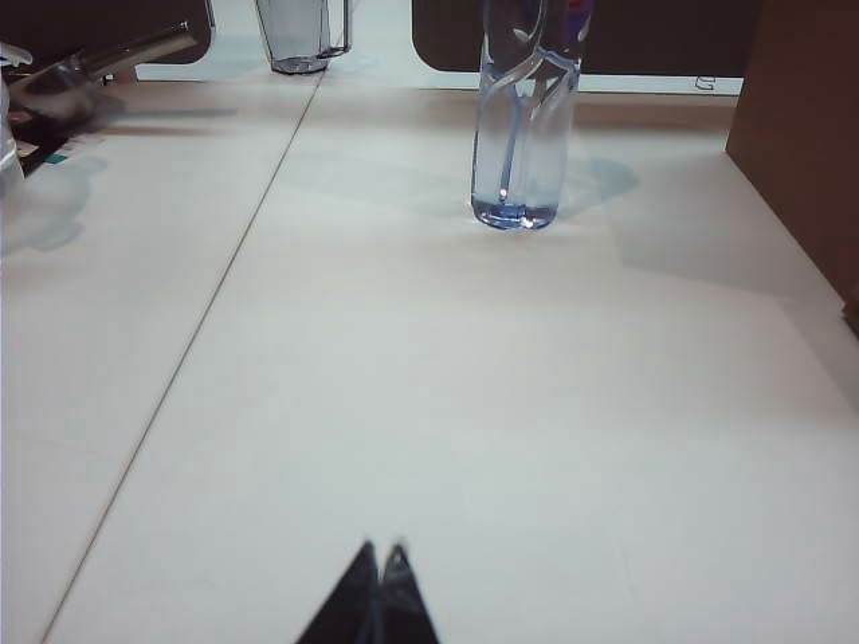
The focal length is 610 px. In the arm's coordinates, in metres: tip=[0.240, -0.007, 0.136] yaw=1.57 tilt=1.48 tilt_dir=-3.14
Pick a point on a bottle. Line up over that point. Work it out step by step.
Bottle: at (534, 36)
Going straight down, the gripper lands: below the image
Gap right in the image: about 0.059 m
Gap up in the image: about 0.321 m
Image right, in the arm's axes = (cos(yaw), sin(yaw)) = (cos(1.57), sin(1.57)) = (0.001, 1.000)
Image up, in the arm's axes = (-sin(yaw), cos(yaw)) = (-1.000, 0.001)
Move = gap right * image right + gap up * image up = 0.059 * (0.001, 1.000) + 0.321 * (-1.000, 0.001) = (-0.321, 0.059) m
Goal = tip + move = (0.240, -0.007) + (-0.321, 0.059) = (-0.081, 0.052) m
Distance to move = sqrt((-0.321)^2 + 0.059^2) = 0.326 m
Lined up before the move (within 0.02 m)? 0.326 >= 0.02, so no
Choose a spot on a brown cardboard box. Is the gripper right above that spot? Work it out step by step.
Brown cardboard box: at (795, 134)
Going straight down, the gripper lands: below the image
Gap right in the image: about 0.250 m
Gap up in the image: about 0.369 m
Image right, in the arm's axes = (cos(yaw), sin(yaw)) = (cos(1.57), sin(1.57)) = (0.001, 1.000)
Image up, in the arm's axes = (-sin(yaw), cos(yaw)) = (-1.000, 0.001)
Move = gap right * image right + gap up * image up = 0.250 * (0.001, 1.000) + 0.369 * (-1.000, 0.001) = (-0.369, 0.250) m
Goal = tip + move = (0.240, -0.007) + (-0.369, 0.250) = (-0.129, 0.243) m
Distance to move = sqrt((-0.369)^2 + 0.250^2) = 0.446 m
Lined up (within 0.02 m)? 0.446 >= 0.02, so no
